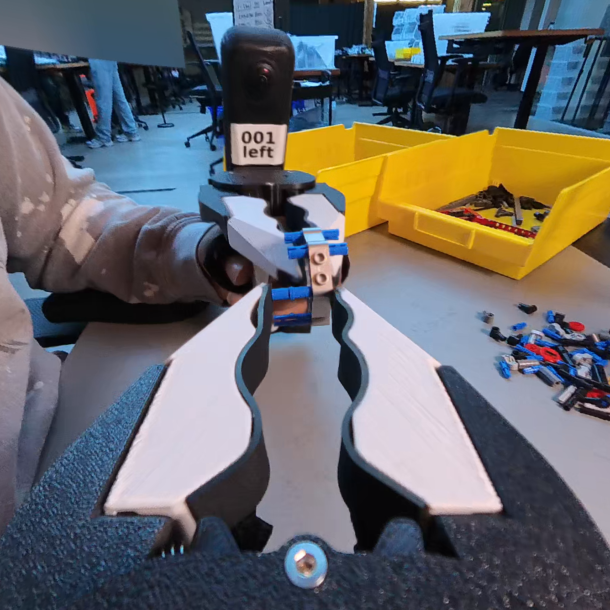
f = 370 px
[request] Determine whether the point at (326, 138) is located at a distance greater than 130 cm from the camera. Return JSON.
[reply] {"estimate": false}
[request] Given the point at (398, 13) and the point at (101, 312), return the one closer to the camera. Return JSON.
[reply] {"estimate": "point at (101, 312)"}
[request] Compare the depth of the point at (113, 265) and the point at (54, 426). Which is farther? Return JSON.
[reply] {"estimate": "point at (113, 265)"}
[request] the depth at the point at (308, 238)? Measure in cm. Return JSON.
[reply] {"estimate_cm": 14.9}
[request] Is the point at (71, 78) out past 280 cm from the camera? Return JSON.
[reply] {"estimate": true}
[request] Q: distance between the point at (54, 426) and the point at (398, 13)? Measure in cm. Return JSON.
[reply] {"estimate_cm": 592.6}
